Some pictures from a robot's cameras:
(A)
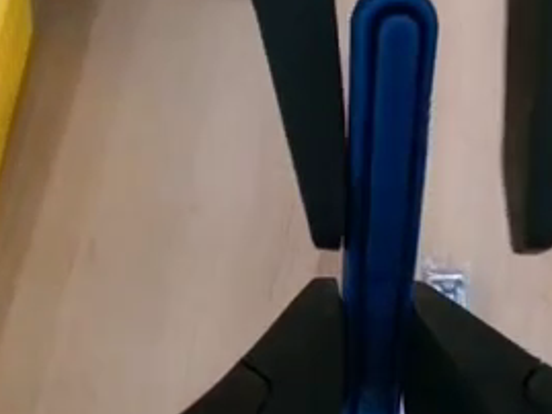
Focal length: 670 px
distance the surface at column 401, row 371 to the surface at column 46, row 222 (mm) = 197
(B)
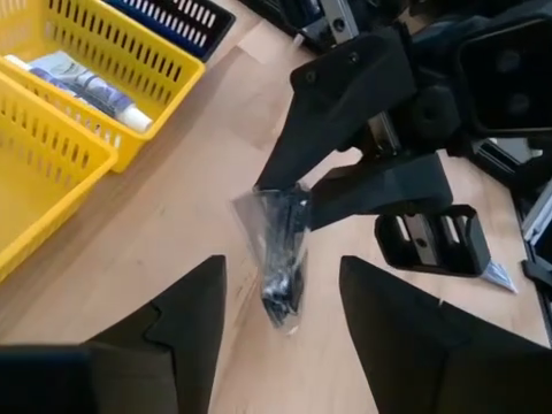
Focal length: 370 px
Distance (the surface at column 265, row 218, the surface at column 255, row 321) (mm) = 145
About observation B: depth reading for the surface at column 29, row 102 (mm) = 203
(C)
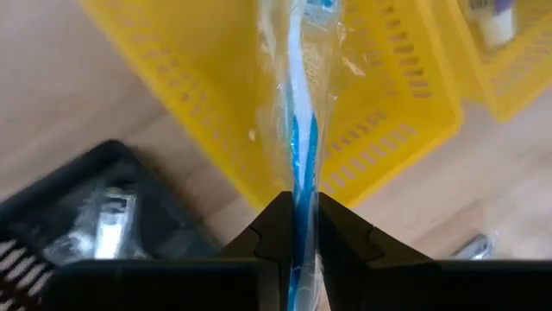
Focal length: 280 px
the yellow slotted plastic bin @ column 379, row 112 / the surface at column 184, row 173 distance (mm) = 129
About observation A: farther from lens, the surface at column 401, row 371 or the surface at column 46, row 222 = surface at column 46, row 222
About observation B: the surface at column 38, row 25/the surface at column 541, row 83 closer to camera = surface at column 541, row 83
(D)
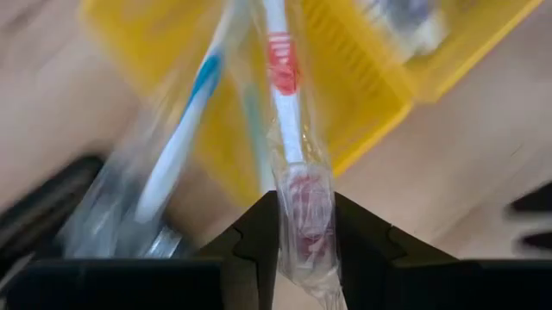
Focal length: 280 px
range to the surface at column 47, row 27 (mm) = 180
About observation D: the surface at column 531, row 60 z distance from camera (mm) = 229
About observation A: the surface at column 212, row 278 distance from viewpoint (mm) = 255
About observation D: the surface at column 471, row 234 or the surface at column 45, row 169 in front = surface at column 45, row 169
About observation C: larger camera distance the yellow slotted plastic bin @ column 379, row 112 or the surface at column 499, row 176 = surface at column 499, row 176
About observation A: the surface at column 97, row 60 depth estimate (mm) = 285
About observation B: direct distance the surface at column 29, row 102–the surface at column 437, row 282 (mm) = 382
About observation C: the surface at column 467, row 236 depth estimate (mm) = 261
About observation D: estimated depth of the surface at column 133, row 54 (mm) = 151
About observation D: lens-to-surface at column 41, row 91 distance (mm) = 182
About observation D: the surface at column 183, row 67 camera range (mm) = 189
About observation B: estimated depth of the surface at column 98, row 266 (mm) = 226
